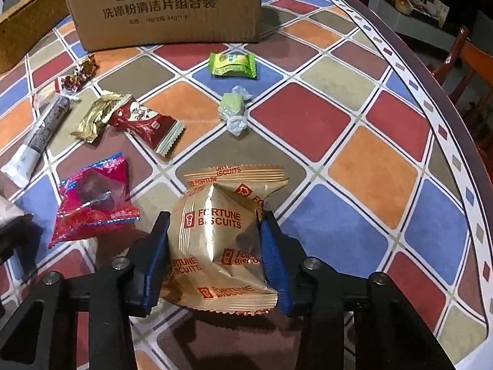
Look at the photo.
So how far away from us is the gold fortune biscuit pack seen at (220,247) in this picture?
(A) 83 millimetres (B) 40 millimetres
A
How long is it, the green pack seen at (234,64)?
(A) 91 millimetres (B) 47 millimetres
B
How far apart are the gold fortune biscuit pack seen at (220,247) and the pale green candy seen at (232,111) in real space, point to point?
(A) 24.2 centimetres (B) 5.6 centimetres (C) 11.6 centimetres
C
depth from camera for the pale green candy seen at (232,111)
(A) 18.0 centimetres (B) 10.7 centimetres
A
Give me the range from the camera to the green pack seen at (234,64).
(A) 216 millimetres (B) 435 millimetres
A
